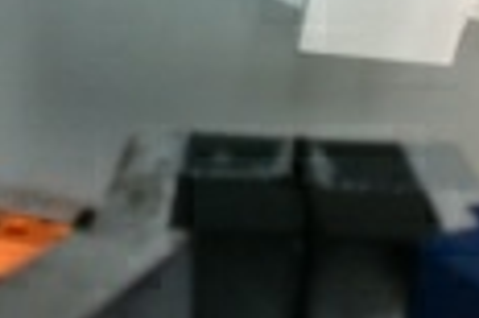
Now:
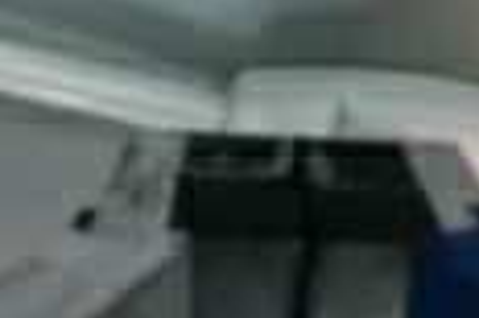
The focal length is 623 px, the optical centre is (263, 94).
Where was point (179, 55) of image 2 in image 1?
out of view
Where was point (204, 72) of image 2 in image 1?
out of view
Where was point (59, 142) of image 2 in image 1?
out of view
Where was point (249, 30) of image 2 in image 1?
out of view
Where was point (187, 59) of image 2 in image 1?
out of view
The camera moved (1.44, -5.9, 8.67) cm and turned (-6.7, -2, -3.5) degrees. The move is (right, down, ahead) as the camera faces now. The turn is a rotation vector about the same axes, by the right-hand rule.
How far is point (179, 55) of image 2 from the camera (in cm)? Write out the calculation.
In image 1: out of view, so can't triangulate
Estimated depth ≈ 8.6 cm
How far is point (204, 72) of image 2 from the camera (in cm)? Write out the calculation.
In image 1: out of view, so can't triangulate
Estimated depth ≈ 8.7 cm
